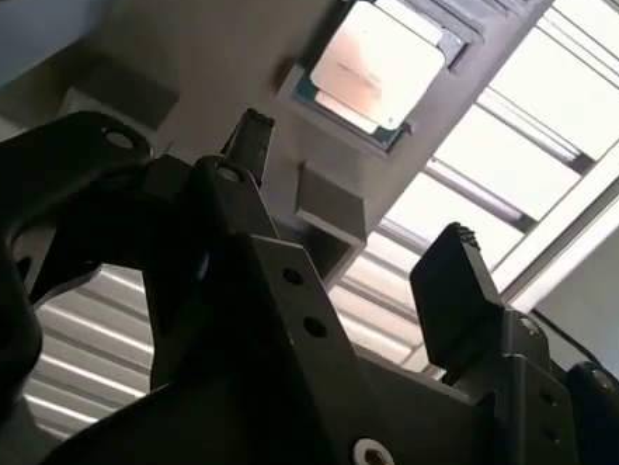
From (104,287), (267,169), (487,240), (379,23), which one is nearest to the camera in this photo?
(379,23)

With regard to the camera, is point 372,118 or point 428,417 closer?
point 428,417

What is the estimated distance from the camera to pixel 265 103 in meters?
0.235

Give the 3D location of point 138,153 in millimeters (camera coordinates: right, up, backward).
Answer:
(-32, 15, -105)

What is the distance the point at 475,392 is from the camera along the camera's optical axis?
0.102 metres

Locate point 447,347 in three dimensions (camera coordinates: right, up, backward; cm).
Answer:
(3.1, -2.6, -12.6)

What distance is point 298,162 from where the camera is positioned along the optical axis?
250 millimetres

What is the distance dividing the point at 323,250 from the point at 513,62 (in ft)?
0.381

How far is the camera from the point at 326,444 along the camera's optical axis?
2.43 inches

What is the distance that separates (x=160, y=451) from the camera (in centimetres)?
6.3

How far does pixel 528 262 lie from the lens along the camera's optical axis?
0.286 m

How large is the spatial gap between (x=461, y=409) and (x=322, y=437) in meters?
0.035

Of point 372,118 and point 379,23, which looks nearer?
point 379,23

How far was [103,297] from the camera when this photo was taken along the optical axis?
30.6 centimetres

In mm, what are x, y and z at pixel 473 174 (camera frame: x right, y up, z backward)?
(78, 27, -260)

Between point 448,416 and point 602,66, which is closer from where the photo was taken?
point 448,416

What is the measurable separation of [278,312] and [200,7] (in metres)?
0.173

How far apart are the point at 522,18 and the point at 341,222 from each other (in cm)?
10.8

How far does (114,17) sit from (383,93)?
0.361 feet

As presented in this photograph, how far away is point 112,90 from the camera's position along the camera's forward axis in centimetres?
21.1

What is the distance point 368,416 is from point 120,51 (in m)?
0.202

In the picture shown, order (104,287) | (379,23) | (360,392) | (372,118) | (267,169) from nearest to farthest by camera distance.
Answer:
(360,392)
(379,23)
(372,118)
(267,169)
(104,287)

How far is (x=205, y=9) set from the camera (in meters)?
0.215
